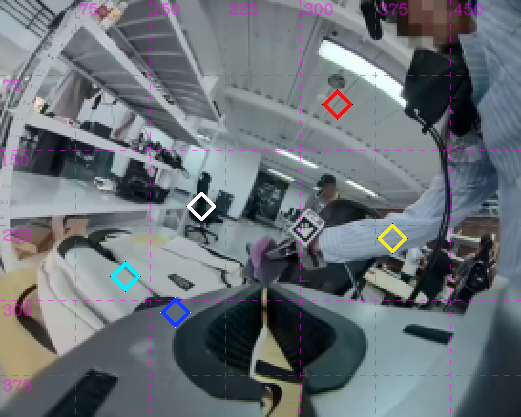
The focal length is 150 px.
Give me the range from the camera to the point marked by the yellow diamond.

30 centimetres or so.

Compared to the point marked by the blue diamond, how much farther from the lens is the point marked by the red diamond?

199 centimetres behind.

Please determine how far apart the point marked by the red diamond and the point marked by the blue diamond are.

Estimated: 291 centimetres.

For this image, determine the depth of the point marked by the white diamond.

It's 251 centimetres away.

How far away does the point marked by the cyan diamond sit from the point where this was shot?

Its depth is about 18 centimetres.

